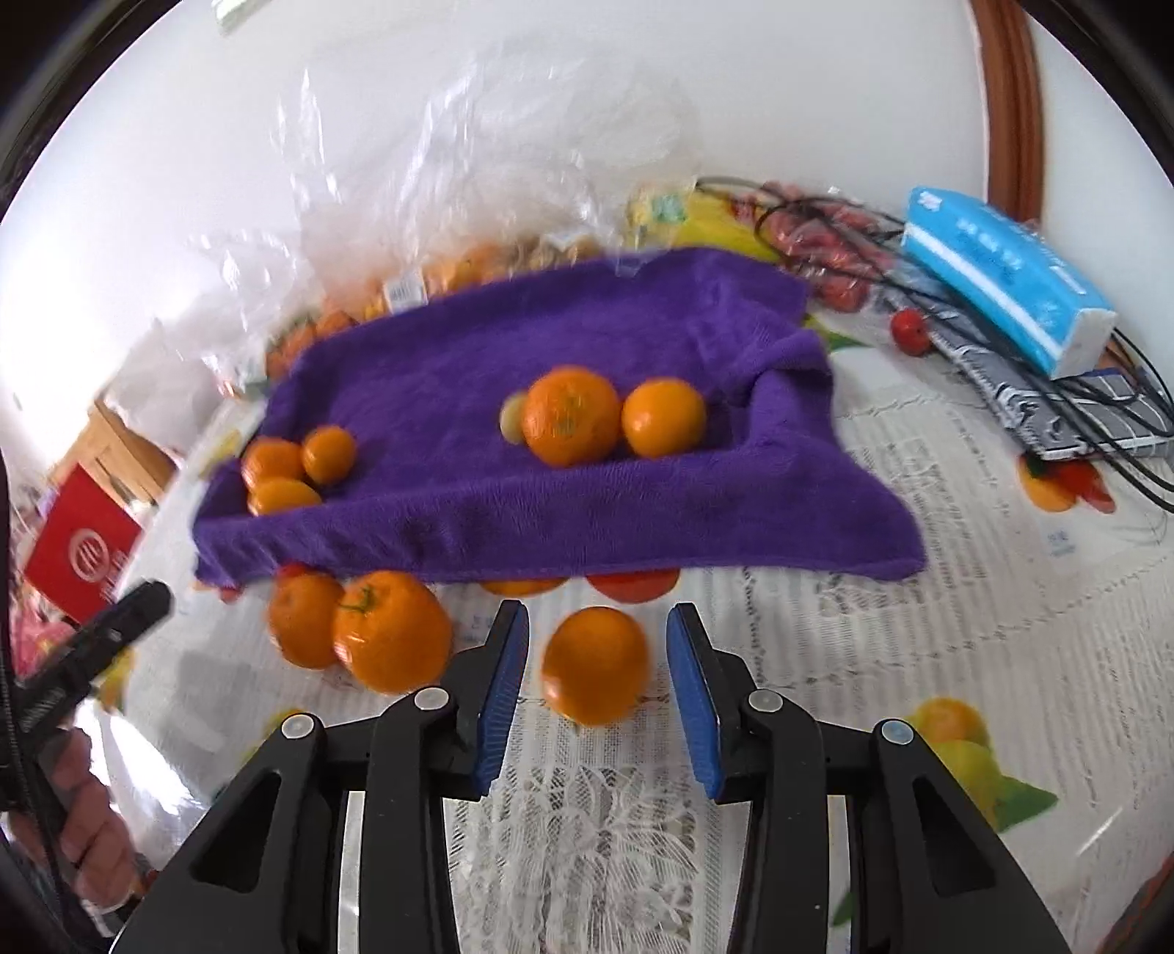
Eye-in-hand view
Question: If the small red fruit at (910, 332) and the loose orange at (594, 664) were slid sideways until both sat on one line of sight from the camera, which would block the view of the other, the small red fruit at (910, 332) or the loose orange at (594, 664)?
A: the small red fruit
B: the loose orange
Answer: B

Question: If this photo were turned upside down, which would then appear higher in it: the loose orange at (594, 664) or the small red fruit at (910, 332)?
A: the loose orange
B: the small red fruit
Answer: A

Question: If this photo were converted to a disparity image with closer points shown lighter, which would be darker, the small red fruit at (910, 332) or the loose orange at (594, 664)?
A: the loose orange
B: the small red fruit
Answer: B

Question: Knock the loose orange at (594, 664) into the small red fruit at (910, 332): which way does the small red fruit at (910, 332) go on camera, left or right?
A: left
B: right
Answer: B

Question: Would a gripper moving from the small red fruit at (910, 332) to the loose orange at (594, 664) need to go leftward in the frame?
A: yes
B: no
Answer: A

